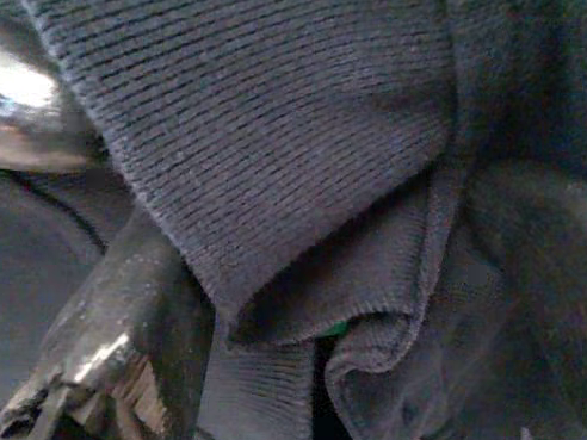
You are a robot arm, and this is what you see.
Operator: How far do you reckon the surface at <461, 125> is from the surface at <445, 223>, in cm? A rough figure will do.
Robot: approx. 2 cm
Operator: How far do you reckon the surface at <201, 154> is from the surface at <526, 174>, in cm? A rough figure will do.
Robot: approx. 5 cm
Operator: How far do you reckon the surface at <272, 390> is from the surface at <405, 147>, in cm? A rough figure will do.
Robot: approx. 6 cm
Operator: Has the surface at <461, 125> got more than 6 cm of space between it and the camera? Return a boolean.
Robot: true
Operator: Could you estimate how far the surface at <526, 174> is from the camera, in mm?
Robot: approx. 77 mm
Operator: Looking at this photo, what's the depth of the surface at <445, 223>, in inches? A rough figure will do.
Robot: approx. 3 in
